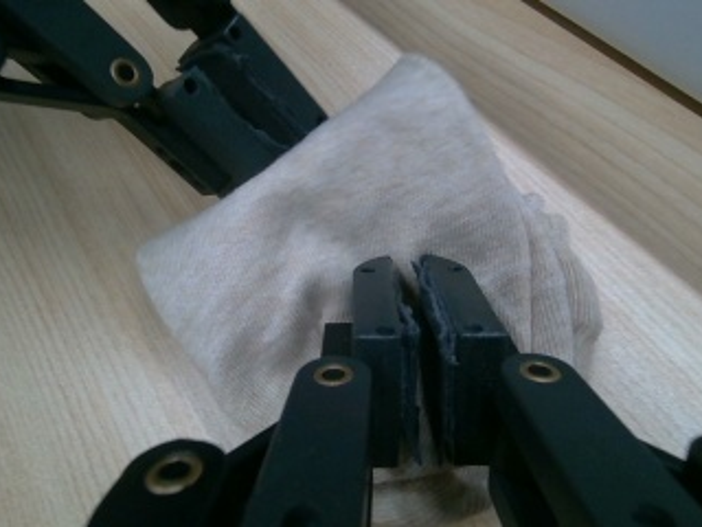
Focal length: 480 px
### How far away does the point at (25, 161) sit from the point where this was shot?
16.3 centimetres.

### Find the depth of the cloth at (341, 240).
9.3 centimetres.

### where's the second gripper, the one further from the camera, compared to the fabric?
it's at the upper left edge of the fabric.

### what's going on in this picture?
two black robot grippers are at a folded, light beige piece of fabric lying on a pale wood-grain surface.

### Say the depth of the point at (31, 227).
15.0 centimetres.

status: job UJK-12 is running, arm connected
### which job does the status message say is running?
the job running is UJK-12.

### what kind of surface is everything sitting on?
it's a light surface with a wood-grain look.

